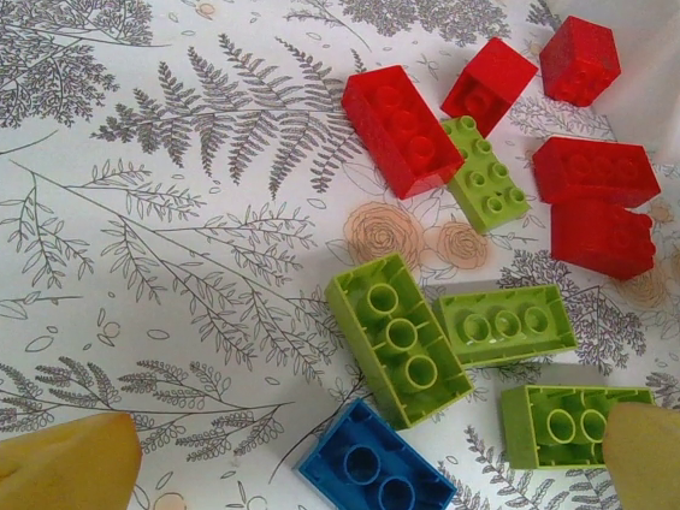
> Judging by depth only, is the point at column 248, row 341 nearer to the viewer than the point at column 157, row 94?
Yes.
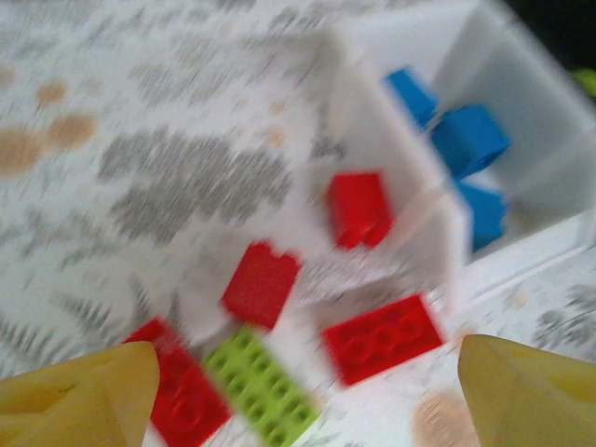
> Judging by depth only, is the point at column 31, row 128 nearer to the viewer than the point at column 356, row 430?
No.
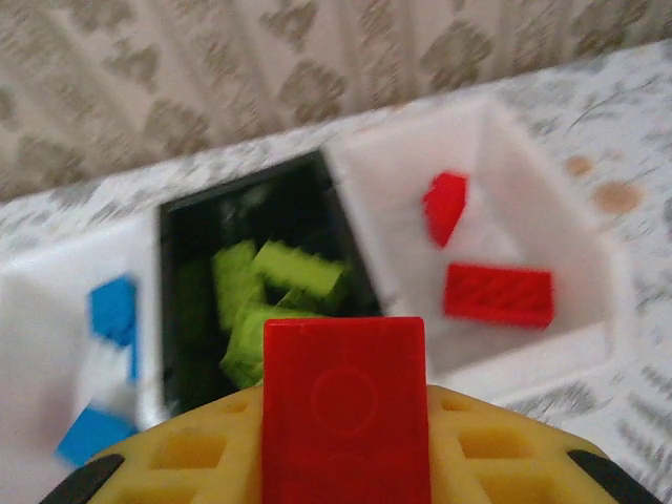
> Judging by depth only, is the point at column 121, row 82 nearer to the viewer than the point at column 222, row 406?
No.
